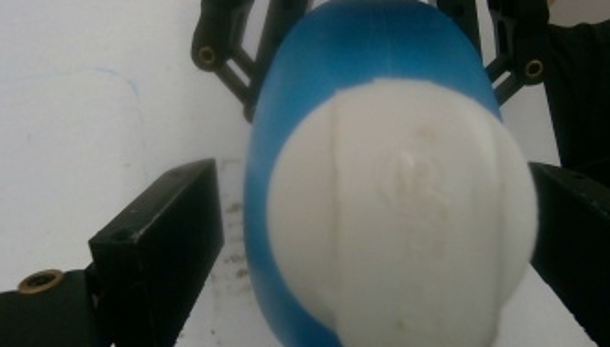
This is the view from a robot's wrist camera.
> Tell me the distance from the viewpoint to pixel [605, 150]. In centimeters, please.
Pixel [605, 150] sits about 37.8 centimeters away.
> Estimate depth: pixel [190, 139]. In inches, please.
Maybe 11.6 inches.
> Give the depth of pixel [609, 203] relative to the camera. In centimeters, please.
Maybe 9.0 centimeters.
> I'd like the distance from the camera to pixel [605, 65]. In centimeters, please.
Somewhere near 37.2 centimeters.
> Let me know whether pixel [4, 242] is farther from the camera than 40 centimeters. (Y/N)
N
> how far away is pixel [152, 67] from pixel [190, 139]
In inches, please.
The distance is about 2.5 inches.
